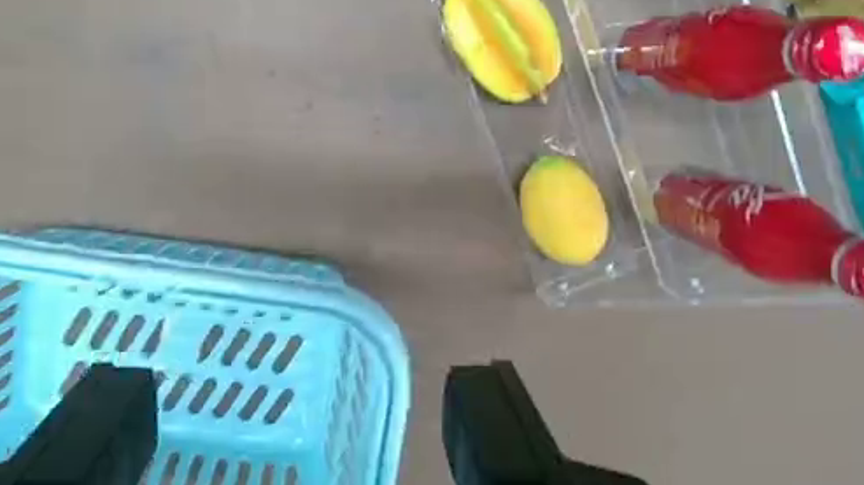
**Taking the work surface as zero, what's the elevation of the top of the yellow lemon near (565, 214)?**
Its top is 0.067 metres up.

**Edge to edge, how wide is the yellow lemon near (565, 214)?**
About 0.059 metres, judging by the image.

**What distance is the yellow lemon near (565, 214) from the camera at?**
The depth is 0.490 metres.

